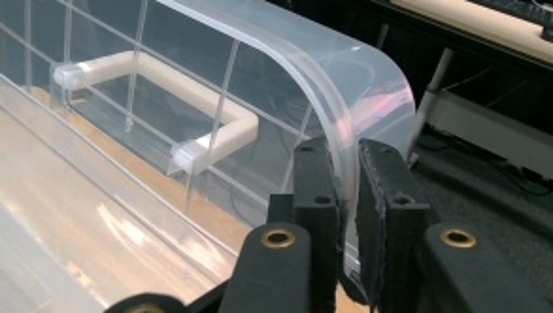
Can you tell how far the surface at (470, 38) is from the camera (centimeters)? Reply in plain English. The distance between the camera and the surface at (470, 38) comes out to 84 cm.
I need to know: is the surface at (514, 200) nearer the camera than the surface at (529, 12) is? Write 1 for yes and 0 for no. 0
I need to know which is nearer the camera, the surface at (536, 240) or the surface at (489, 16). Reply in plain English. Weighing the surface at (536, 240) against the surface at (489, 16) for camera distance, the nearer is the surface at (489, 16).
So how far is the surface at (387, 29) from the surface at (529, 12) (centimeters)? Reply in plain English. The estimated distance from the surface at (529, 12) to the surface at (387, 29) is 81 cm.
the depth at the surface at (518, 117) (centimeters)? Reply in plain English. The z-distance from the camera to the surface at (518, 117) is 165 cm.
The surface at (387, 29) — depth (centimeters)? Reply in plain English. The distance between the lens and the surface at (387, 29) is 186 cm.
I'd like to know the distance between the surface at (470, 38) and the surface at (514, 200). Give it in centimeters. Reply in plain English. The distance separating the surface at (470, 38) and the surface at (514, 200) is roughly 111 cm.
